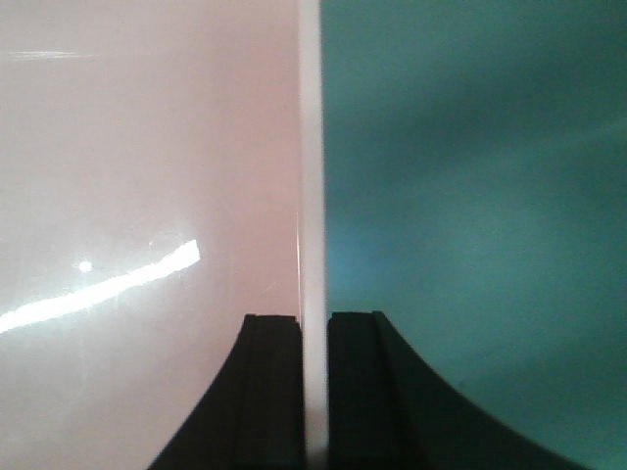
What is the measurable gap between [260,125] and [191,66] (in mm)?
35

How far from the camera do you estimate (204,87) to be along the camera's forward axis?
191mm

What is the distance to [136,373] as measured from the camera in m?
0.18

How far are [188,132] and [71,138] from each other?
0.04 meters

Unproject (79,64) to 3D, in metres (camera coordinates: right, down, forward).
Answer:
(-0.092, -0.061, 0.193)

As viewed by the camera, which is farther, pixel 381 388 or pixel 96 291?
pixel 96 291

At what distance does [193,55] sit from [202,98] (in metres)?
0.02

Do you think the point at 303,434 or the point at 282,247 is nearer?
the point at 303,434

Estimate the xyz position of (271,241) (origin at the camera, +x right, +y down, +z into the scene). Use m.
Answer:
(-0.017, 0.009, 0.202)

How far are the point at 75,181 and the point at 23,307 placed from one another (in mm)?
52

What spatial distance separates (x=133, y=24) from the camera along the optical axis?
20.6cm

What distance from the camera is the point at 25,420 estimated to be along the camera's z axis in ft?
0.60

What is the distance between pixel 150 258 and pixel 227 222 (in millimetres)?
32

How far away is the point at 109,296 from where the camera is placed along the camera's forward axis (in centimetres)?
18.3

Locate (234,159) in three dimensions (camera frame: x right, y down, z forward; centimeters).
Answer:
(-3.1, -2.4, 19.6)

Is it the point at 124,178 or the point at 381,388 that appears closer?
the point at 381,388

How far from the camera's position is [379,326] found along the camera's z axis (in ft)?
0.33

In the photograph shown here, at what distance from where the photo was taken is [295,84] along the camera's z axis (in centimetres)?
21.9

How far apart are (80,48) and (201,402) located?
6.73 inches

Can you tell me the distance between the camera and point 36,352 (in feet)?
0.61

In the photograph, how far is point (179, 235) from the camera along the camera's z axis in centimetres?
18.7
